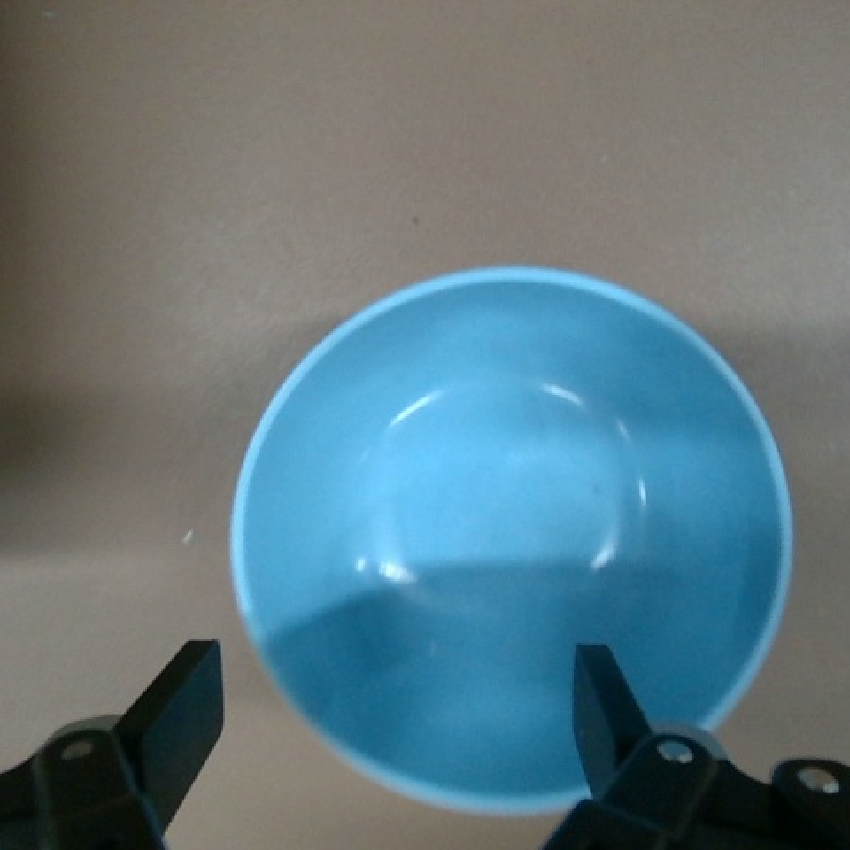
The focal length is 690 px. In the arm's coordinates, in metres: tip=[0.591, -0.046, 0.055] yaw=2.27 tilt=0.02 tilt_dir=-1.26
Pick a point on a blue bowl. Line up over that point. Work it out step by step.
Blue bowl: at (514, 532)
Where the gripper would land: (406, 635)
Offset right in the picture ~ 0.032 m
Offset up in the picture ~ 0.028 m
Picture right, in the arm's axes = (cos(yaw), sin(yaw)) = (cos(2.27), sin(2.27)) = (-0.644, 0.765)
Picture up, in the arm's axes = (-sin(yaw), cos(yaw)) = (-0.765, -0.644)
Move = offset right * picture right + offset up * picture up = 0.032 * (-0.644, 0.765) + 0.028 * (-0.765, -0.644) = (-0.042, 0.006) m
Goal = tip + move = (0.591, -0.046) + (-0.042, 0.006) = (0.549, -0.040) m
Length of the move = sqrt((-0.042)**2 + 0.006**2) = 0.042 m
Lined up before the move (within 0.02 m)? 0.042 >= 0.02, so no
